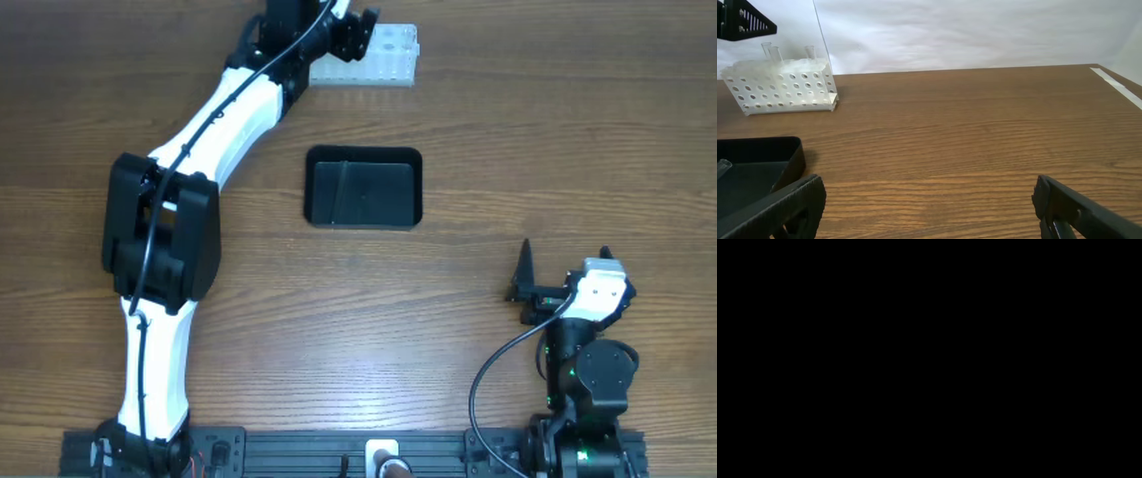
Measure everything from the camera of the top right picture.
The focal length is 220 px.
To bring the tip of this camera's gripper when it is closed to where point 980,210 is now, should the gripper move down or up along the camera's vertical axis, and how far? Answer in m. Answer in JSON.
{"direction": "down", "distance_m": 0.078}

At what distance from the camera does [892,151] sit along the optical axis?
0.351 metres

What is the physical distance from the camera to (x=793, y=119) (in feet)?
1.412

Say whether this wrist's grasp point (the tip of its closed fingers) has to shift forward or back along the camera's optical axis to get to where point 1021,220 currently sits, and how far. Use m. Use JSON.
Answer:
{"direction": "forward", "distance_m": 0.153}

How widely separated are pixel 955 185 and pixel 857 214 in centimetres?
12.9

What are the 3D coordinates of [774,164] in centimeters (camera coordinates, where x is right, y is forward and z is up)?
(-23.5, 32.9, -6.5)

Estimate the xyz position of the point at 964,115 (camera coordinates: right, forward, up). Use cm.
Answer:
(7.0, 43.1, 1.3)

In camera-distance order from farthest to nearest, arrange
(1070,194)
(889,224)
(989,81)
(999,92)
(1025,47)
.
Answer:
(1025,47) → (989,81) → (999,92) → (889,224) → (1070,194)

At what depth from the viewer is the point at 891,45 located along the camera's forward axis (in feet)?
1.861

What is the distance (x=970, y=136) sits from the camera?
377 millimetres

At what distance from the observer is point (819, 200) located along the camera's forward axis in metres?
0.096

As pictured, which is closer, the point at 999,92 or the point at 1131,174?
the point at 1131,174

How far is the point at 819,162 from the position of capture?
33.2 centimetres

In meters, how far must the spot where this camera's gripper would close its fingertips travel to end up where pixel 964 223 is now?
0.179

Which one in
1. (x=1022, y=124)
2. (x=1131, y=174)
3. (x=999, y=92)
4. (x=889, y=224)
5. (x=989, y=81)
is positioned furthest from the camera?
(x=989, y=81)

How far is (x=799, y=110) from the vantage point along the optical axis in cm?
44.5

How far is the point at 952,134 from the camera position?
1.258ft

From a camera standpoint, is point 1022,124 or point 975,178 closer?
point 975,178

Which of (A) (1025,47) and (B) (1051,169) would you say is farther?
(A) (1025,47)

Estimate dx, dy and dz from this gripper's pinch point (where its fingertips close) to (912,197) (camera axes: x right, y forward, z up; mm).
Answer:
(-22, 179, -68)

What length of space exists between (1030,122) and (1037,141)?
57 millimetres

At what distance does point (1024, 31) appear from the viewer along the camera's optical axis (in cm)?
56.9

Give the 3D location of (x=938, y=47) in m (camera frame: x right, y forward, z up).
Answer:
(0.025, 0.580, 0.196)

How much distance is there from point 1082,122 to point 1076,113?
0.031 metres

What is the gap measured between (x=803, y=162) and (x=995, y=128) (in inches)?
12.37

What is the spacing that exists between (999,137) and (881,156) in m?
0.200

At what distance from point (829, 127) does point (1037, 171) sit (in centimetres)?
36.0
